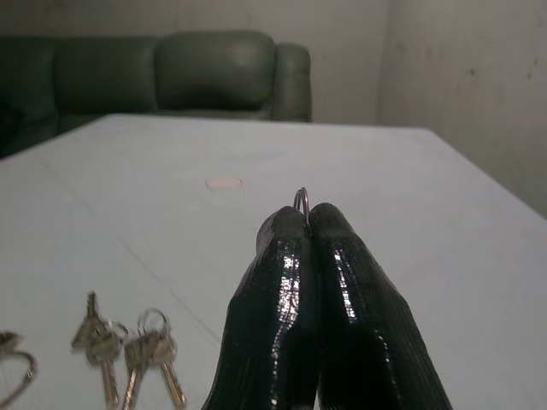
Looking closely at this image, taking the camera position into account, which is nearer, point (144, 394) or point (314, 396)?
point (314, 396)

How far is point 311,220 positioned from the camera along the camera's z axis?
0.299 feet

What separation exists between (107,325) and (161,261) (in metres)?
0.075

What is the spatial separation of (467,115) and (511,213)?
0.534 metres

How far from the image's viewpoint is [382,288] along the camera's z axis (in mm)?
65

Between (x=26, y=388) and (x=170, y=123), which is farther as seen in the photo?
(x=170, y=123)

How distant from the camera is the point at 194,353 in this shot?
0.216 meters

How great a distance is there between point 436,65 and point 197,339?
102.7 cm

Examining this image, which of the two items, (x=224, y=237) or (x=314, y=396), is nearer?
(x=314, y=396)

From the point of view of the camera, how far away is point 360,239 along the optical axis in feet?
0.249

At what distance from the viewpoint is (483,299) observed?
0.264 m

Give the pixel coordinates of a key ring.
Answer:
[302,198]

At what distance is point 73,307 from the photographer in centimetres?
25.0

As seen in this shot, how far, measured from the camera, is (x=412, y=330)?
6.2 cm

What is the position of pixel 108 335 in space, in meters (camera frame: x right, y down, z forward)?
(-0.108, 0.089, 0.227)

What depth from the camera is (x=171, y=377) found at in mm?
202

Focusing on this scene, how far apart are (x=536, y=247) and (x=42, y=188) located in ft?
1.859

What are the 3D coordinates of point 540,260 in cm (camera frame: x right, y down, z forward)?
(24.4, 5.4, 31.1)
